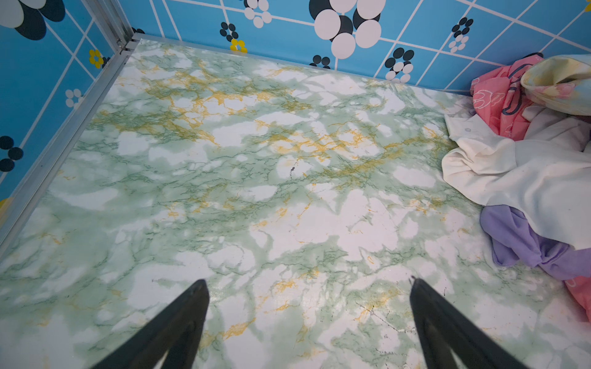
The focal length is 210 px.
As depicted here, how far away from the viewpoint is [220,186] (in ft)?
1.021

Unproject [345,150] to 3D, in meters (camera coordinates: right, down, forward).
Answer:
(0.073, -0.039, 0.389)

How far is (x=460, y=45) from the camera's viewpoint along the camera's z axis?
0.477 metres

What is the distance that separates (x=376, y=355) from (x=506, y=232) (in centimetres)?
27.2

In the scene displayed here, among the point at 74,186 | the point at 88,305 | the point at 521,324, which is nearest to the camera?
the point at 88,305

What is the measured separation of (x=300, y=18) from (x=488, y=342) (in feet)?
1.657

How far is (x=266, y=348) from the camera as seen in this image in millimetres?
239

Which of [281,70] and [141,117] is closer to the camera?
[141,117]

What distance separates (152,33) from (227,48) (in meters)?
0.154

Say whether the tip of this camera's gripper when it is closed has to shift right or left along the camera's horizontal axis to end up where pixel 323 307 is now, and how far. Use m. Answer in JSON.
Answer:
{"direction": "right", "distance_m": 0.022}

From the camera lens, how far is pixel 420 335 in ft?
0.279

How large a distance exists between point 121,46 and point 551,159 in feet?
2.702

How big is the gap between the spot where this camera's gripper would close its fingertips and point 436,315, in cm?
5.1

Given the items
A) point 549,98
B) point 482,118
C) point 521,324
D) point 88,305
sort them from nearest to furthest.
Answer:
point 88,305 → point 521,324 → point 549,98 → point 482,118

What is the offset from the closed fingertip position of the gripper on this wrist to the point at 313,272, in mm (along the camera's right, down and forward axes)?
(11, 79, 191)

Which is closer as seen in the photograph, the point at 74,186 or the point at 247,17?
the point at 74,186

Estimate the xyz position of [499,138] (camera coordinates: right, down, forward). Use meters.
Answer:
(0.405, -0.064, 0.434)

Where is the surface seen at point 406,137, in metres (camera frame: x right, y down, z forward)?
(0.208, -0.067, 0.434)

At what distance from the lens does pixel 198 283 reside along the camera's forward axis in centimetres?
9.2

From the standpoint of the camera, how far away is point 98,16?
1.263 ft

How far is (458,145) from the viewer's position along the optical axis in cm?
45.3

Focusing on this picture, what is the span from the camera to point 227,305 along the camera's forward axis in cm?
25.0

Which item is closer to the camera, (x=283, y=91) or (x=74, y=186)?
(x=74, y=186)

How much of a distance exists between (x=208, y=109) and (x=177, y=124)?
0.183 ft

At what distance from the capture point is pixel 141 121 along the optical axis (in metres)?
0.332

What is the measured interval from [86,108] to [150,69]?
11.8 centimetres

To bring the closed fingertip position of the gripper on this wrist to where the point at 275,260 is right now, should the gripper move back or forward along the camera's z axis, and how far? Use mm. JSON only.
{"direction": "forward", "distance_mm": 188}
